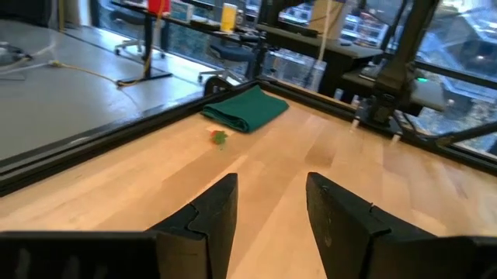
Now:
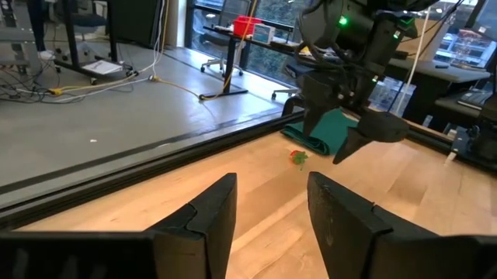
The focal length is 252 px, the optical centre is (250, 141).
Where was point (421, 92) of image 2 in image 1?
[331, 68]
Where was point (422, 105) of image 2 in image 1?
[332, 79]
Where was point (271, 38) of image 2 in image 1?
[190, 16]
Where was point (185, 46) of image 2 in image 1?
[92, 25]
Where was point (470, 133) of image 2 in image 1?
[369, 102]
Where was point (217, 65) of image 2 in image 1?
[134, 47]
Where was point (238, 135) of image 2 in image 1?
[157, 119]
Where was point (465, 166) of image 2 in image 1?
[365, 130]
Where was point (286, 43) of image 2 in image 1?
[207, 21]
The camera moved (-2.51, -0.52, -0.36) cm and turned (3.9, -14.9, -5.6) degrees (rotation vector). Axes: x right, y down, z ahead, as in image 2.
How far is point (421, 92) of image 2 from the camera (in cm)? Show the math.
Match in image 1: (331, 68)
Lens distortion: small
Without the rotation = (331, 68) rotated by (-3.9, 14.9, 5.6) degrees = (417, 90)
Shift in x = 417 - 421 = -4 px, too small to triangulate
Depth by eye ≈ 91.4 cm
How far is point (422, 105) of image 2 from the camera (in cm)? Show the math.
Match in image 1: (332, 79)
Lens distortion: small
Without the rotation = (332, 79) rotated by (-3.9, 14.9, 5.6) degrees = (417, 103)
Shift in x = 417 - 422 = -5 px, too small to triangulate
Depth by eye ≈ 92.4 cm
